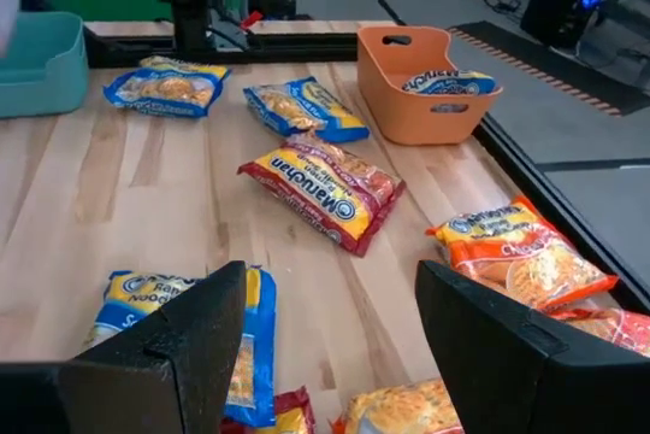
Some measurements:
In a horizontally flipped, selfie-style version of this photo, is the orange packet @ x=507, y=248 on the left or right?
[A] left
[B] right
[A] left
Suppose the blue packet @ x=296, y=107 is moved to where the orange packet @ x=507, y=248 now sits. Which way does it go in the image, right or left?
[A] left
[B] right
[B] right
